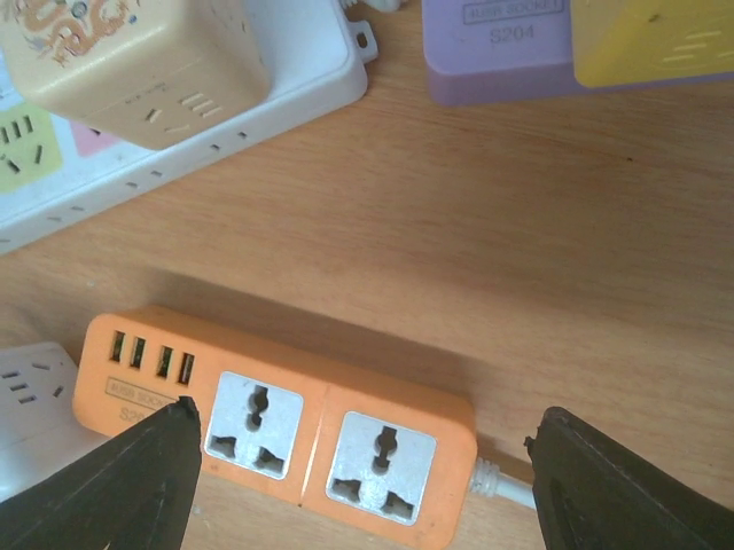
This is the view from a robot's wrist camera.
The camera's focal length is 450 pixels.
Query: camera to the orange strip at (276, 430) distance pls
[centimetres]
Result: 16 cm
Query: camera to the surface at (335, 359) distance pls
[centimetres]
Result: 19 cm
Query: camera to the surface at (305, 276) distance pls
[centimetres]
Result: 20 cm
